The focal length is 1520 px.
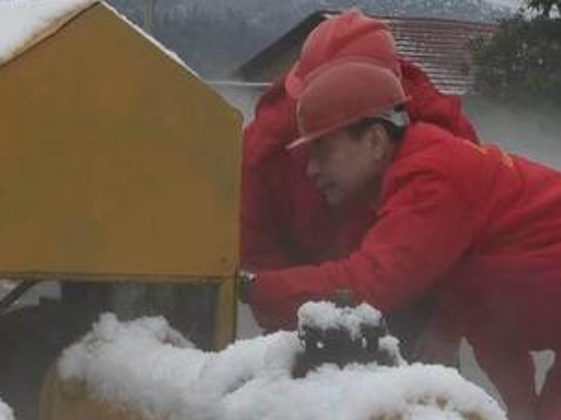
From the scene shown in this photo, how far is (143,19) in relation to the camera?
29003mm

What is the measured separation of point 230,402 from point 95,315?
706 mm

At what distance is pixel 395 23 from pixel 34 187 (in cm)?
2824

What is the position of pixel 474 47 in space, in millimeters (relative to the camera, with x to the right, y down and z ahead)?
(2860, -2396, 22399)

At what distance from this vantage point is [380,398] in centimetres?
169

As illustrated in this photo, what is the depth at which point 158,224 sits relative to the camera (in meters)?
2.48

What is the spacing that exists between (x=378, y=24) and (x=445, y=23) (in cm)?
2852

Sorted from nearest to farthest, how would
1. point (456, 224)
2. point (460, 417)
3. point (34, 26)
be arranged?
point (460, 417) → point (34, 26) → point (456, 224)

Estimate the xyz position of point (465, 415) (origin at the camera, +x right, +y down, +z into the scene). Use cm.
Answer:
(21, 24, 174)

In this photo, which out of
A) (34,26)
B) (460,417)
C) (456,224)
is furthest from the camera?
(456,224)

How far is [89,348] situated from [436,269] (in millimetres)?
653

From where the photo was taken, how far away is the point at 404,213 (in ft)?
8.91

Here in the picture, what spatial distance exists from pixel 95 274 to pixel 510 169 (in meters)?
0.97

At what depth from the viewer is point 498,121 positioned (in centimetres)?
2158

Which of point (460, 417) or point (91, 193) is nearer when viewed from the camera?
point (460, 417)

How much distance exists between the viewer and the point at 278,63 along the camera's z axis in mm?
34135

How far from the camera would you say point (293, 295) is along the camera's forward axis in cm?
263

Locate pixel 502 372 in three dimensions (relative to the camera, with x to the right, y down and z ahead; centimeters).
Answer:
(48, 35, 326)

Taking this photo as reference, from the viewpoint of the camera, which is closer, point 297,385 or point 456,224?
point 297,385

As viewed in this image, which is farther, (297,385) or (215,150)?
(215,150)

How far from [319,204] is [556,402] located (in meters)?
0.65

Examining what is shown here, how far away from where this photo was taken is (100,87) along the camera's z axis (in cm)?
239

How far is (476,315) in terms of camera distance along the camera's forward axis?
10.1 feet
